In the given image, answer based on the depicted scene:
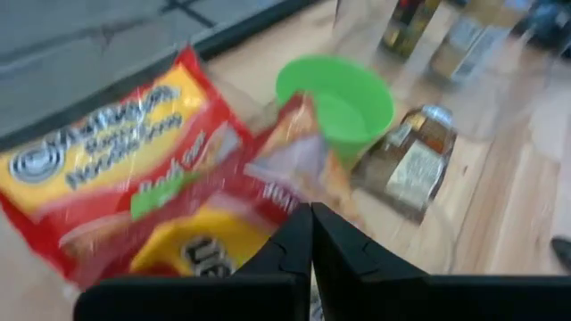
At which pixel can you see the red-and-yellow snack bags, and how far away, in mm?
(135, 191), 149 mm

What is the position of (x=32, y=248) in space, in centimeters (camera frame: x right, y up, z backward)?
(-12.6, -4.2, -14.1)

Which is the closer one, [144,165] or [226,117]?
[144,165]

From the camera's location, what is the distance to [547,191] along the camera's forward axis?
31.4 cm

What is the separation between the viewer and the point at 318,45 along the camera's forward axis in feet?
1.332

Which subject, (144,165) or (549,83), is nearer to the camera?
(144,165)

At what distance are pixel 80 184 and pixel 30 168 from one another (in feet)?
0.085

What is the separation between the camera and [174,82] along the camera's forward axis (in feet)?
0.639

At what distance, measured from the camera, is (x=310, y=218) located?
0.293 ft

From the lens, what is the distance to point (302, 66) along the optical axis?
0.309 meters

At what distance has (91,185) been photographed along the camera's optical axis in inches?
5.75

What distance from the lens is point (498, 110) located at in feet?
1.262

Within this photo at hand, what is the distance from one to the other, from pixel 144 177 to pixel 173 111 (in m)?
0.049

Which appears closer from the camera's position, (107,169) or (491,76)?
(107,169)

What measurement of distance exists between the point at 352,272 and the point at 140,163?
136 millimetres

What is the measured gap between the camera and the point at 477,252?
0.257 m

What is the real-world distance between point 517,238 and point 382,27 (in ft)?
1.166

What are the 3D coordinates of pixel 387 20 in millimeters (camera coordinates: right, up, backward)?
(168, 238, -479)
